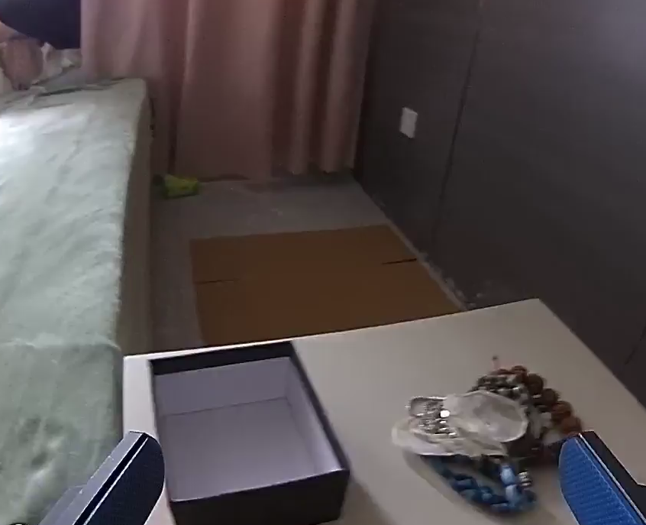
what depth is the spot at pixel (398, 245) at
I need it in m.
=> 1.492 metres.
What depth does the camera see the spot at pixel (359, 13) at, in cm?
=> 154.4 centimetres.
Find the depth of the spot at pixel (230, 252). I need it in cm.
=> 137.6 centimetres.
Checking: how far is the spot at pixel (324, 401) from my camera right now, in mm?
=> 358 millimetres.
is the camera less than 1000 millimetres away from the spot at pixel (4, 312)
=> Yes.
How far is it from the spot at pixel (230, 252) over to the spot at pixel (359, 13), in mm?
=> 976 millimetres.
